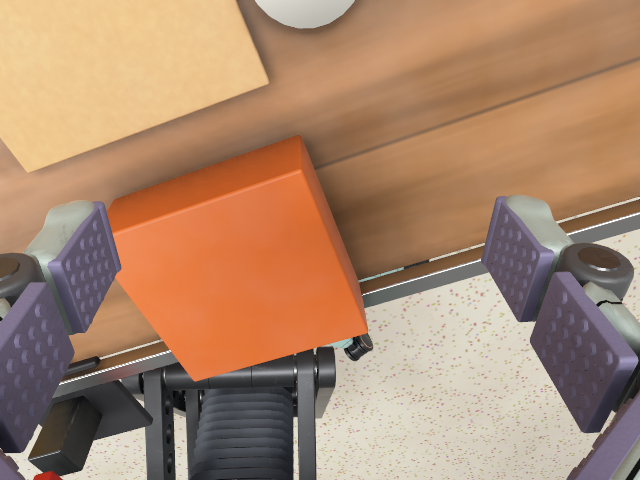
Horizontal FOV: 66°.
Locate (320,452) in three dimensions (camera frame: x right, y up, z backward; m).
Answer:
(0.002, -0.846, -1.950)

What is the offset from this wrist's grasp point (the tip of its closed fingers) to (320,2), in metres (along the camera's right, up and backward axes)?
(0.005, 0.115, -0.102)

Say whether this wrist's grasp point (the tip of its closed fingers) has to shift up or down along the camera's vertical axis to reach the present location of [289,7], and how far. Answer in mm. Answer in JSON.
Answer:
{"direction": "up", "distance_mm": 113}

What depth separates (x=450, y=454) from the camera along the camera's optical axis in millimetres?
2002

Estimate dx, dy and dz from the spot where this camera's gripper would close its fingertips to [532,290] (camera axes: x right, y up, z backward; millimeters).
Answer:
(56, -15, 21)

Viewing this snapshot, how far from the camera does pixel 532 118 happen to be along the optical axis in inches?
11.85

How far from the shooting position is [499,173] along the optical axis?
32.1 cm

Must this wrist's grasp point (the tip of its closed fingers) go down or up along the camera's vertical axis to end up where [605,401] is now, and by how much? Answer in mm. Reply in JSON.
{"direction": "down", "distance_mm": 33}

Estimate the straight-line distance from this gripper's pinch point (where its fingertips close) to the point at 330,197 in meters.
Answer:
0.187

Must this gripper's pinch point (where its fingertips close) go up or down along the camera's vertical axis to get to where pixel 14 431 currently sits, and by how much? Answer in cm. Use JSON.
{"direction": "down", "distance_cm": 3.8}

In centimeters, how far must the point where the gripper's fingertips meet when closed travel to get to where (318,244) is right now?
14.5

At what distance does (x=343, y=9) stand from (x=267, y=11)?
3.8 centimetres

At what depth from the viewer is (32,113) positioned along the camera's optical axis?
0.913 ft

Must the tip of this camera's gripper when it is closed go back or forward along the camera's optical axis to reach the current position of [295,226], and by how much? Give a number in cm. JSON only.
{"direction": "forward", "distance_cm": 13.8}

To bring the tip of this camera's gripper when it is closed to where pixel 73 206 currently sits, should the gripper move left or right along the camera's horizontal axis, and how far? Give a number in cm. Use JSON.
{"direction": "left", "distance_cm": 5.8}

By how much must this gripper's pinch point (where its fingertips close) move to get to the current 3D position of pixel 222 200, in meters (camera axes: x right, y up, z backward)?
(-0.048, 0.019, -0.126)

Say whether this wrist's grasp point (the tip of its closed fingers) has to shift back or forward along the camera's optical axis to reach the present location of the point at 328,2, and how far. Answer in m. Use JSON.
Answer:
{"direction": "forward", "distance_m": 0.103}

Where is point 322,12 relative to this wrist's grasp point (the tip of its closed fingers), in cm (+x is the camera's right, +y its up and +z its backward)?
(0.6, 11.1, -10.5)
